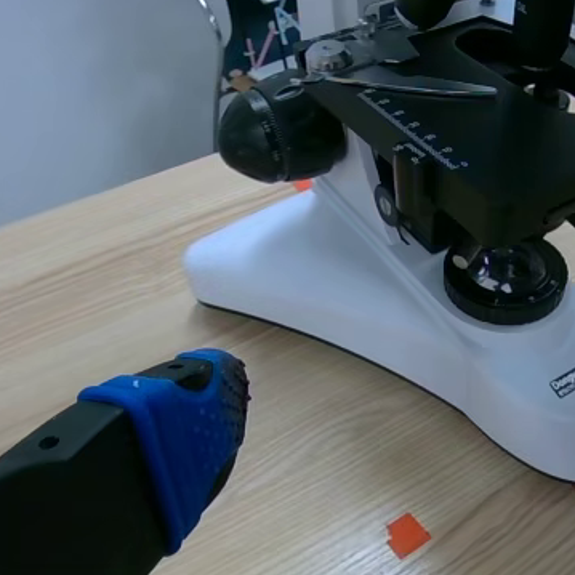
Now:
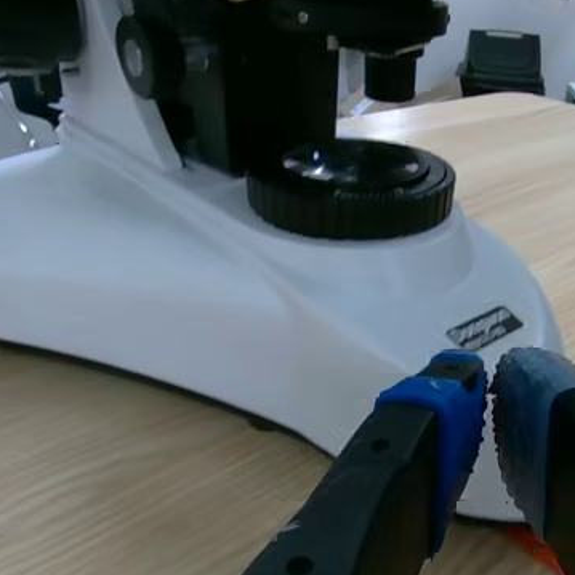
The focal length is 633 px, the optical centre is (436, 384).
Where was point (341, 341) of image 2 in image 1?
[492, 385]
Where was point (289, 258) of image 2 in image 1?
[467, 332]
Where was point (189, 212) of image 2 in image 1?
[408, 283]
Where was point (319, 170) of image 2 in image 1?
[487, 276]
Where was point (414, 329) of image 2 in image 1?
[532, 381]
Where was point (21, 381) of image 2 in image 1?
[300, 351]
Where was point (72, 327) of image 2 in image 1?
[336, 332]
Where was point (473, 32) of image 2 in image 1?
out of view
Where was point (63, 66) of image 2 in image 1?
[328, 163]
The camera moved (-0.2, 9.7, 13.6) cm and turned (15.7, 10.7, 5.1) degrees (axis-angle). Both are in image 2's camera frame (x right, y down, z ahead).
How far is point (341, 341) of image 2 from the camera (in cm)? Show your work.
Match in image 1: (492, 385)
Lens distortion: small
With the camera's turn undone = (492, 385) rotated by (-15.7, -10.7, -5.1) degrees = (381, 564)
Parallax in y = 564 - 341 = 223 px
Pixels from centre = 564 - 384 = 180 px
Depth = (focal length · move down - pixels from centre · move ahead) / parallax = (633 · 9.7 - 180 · 13.6) / 223 = (6140.1 - 2448) / 223 = 3692.1 / 223 = 16.6 cm
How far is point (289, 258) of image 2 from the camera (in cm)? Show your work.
Match in image 1: (467, 332)
Lens distortion: small
With the camera's turn undone = (467, 332) rotated by (-15.7, -10.7, -5.1) degrees = (350, 510)
Parallax in y = 510 - 258 = 252 px
Pixels from centre = 510 - 384 = 126 px
Depth = (focal length · move down - pixels from centre · move ahead) / parallax = (633 · 9.7 - 126 · 13.6) / 252 = (6140.1 - 1713.6) / 252 = 4426.5 / 252 = 17.6 cm
